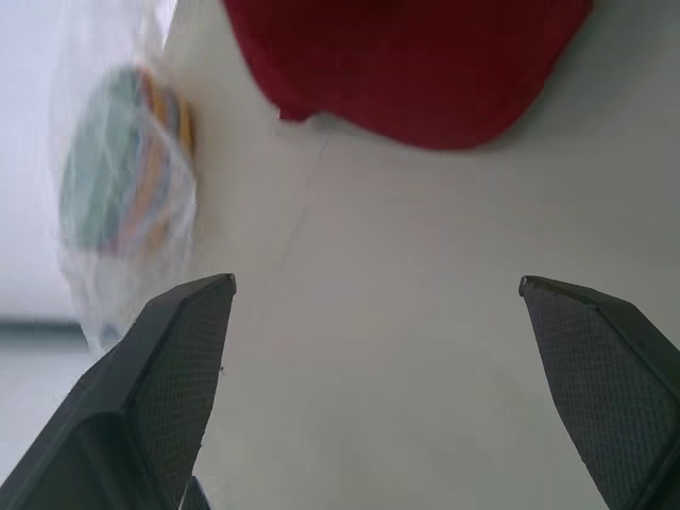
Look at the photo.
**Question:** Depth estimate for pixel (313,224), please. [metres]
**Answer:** 0.302

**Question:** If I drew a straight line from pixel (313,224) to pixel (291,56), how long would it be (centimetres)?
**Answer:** 11.1

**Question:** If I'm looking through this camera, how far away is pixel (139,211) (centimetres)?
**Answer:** 40.6

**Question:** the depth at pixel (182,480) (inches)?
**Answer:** 2.7

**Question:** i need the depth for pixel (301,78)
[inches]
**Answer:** 10.2

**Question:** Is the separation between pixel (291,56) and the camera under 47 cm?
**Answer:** Yes

